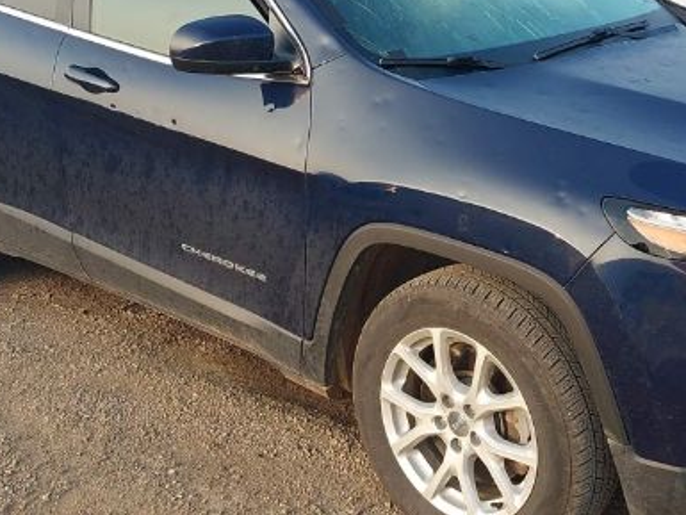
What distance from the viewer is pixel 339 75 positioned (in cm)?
306

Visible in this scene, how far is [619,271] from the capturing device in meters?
2.53

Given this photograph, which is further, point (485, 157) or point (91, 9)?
point (91, 9)

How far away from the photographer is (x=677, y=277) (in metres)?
2.48

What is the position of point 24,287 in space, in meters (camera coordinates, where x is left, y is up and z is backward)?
(1.30, -0.12, -4.85)

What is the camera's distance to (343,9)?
10.5 ft

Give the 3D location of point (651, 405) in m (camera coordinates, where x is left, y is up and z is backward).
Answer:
(-0.68, -0.33, -2.56)

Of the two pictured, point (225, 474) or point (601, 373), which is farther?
point (225, 474)

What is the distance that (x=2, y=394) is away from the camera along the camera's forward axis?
3.97 m

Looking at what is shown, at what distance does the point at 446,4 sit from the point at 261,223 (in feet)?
2.83

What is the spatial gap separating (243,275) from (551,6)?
4.28 feet

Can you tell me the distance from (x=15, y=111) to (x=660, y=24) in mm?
2209

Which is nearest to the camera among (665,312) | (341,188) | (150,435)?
(665,312)

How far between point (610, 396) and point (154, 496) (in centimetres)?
140

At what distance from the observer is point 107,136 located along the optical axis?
3.63m

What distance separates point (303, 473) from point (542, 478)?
0.89 m

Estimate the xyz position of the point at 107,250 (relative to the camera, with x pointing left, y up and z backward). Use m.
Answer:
(0.75, 0.03, -3.77)

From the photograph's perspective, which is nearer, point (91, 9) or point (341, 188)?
point (341, 188)

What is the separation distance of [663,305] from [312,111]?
3.58 feet

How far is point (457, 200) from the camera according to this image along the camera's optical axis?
9.04 ft

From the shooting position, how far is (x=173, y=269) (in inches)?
140

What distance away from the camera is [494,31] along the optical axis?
3342 millimetres

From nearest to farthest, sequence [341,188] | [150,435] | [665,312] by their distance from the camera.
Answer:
[665,312] < [341,188] < [150,435]
